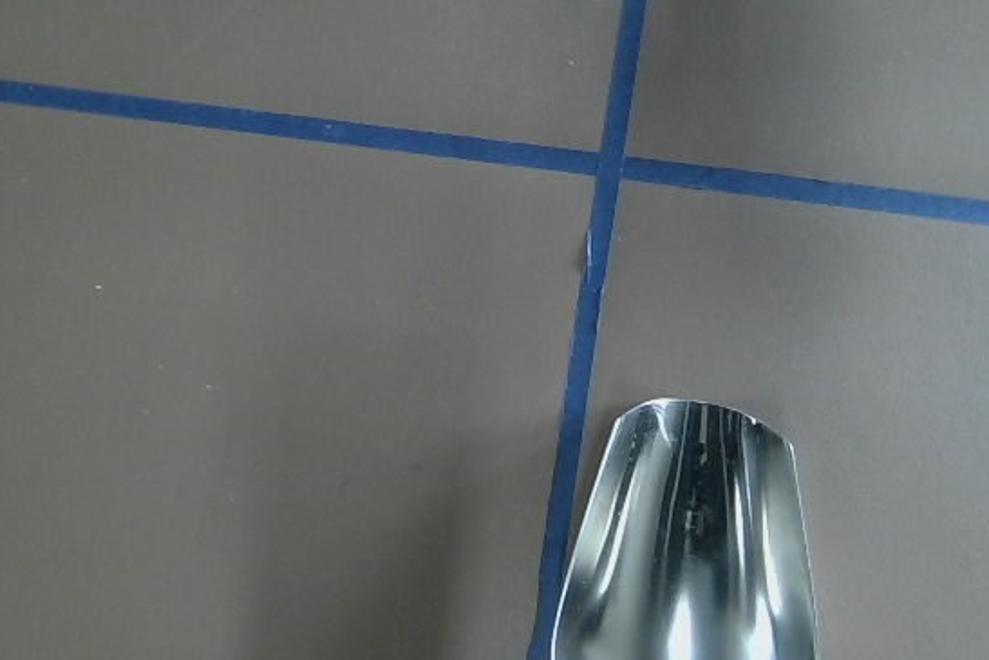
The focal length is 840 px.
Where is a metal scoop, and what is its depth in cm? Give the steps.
Position in the image: (689, 622)
Endpoints: (564, 587), (814, 634)
Size in the image = sqrt((814 - 564)^2 + (634 - 587)^2) = 254 px
Real size: about 9.8 cm
Depth = focal length * real size / size in the image = 840 * 9.8 / 254 = 32.4 cm
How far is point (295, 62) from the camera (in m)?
0.367
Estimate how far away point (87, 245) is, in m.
0.371
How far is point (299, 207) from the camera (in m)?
0.365
